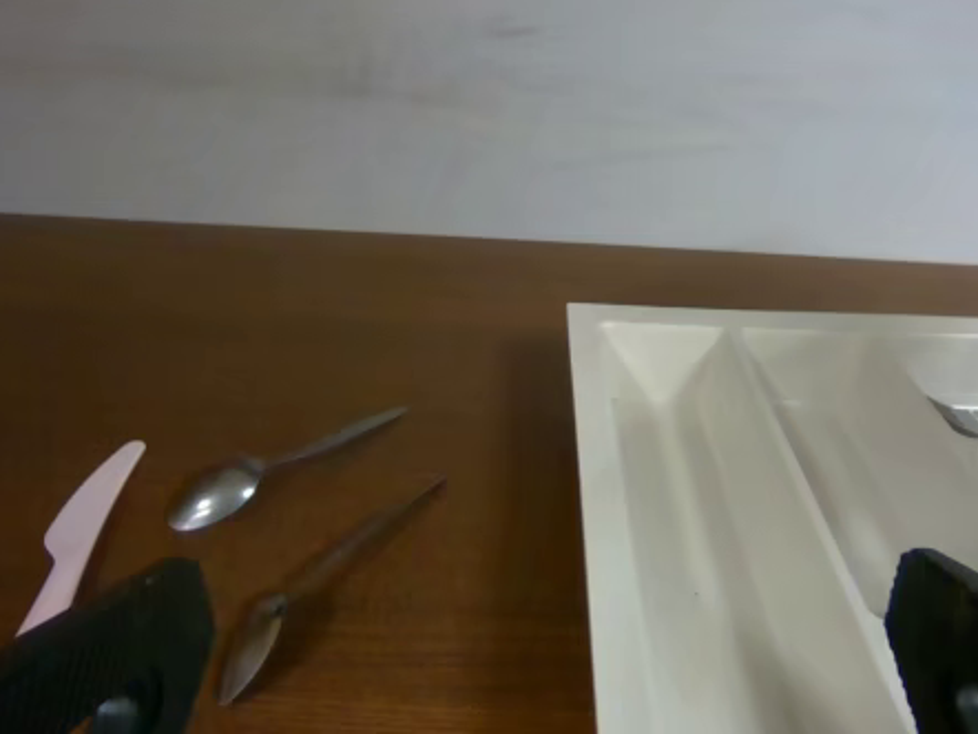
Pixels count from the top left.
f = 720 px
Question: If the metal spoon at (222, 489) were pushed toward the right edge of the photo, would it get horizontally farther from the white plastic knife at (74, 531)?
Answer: yes

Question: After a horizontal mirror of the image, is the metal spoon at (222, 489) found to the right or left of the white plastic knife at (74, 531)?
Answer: left

